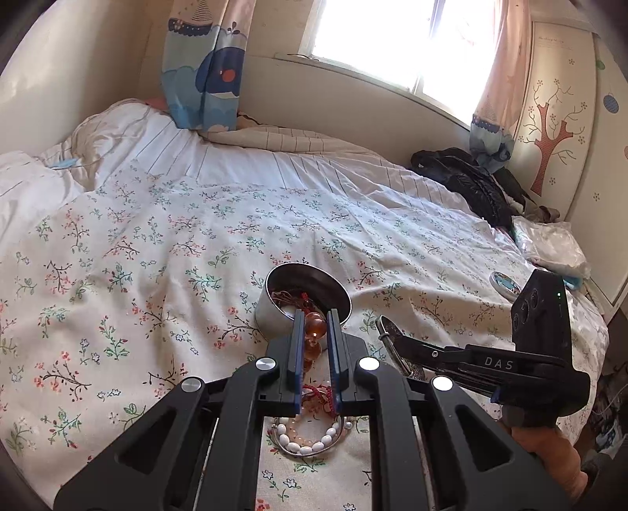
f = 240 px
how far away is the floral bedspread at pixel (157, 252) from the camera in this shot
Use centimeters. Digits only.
31.0
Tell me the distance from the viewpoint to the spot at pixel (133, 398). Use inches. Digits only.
5.2
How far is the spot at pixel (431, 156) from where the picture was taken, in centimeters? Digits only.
102.0
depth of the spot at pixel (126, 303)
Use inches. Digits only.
8.6
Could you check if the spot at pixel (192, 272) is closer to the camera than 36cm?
yes
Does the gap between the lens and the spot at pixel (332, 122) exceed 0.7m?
yes
